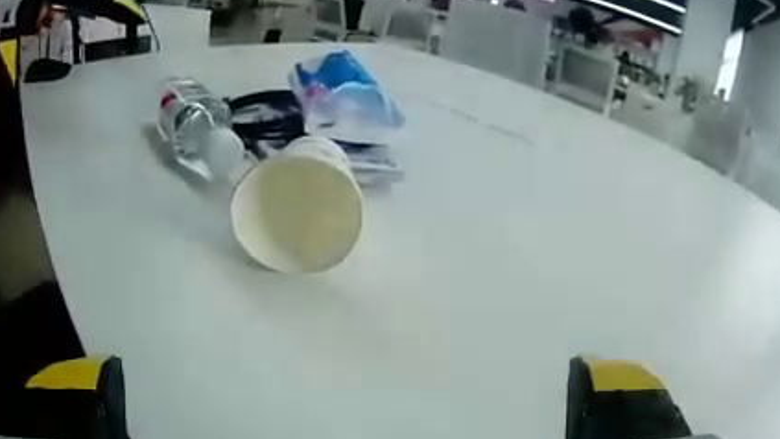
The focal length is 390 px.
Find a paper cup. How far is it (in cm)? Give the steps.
Location: (295, 209)
Opposite edges: (267, 161), (336, 264)
Size in the image = √((336 - 267)² + (264 - 161)²) = 124 px
Real size ≈ 6.9 cm
Distance from the camera = focal length · real size / size in the image = 390 · 6.9 / 124 = 21.7 cm
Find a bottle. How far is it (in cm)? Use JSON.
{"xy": [194, 117], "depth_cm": 30.2}
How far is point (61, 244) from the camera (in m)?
0.218
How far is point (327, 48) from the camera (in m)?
1.044
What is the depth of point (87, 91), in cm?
51.8
